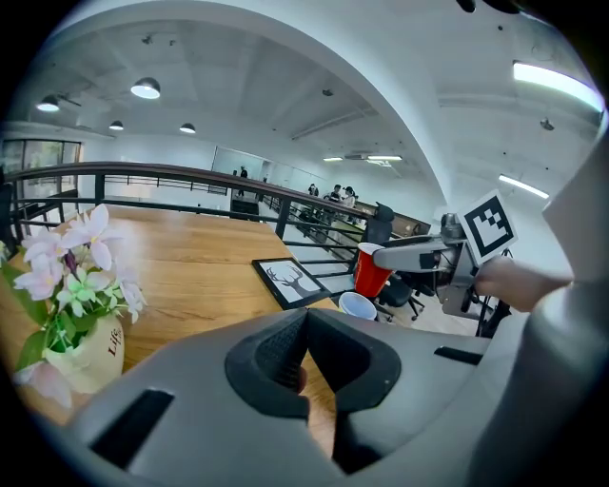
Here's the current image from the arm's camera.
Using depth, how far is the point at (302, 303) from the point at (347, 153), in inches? About 251.0 inches.
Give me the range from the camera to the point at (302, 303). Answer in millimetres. About 318 millimetres.
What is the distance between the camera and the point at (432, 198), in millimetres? About 3576 millimetres.
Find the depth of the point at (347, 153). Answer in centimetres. About 521.0 centimetres.
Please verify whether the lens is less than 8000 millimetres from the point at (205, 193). Yes.
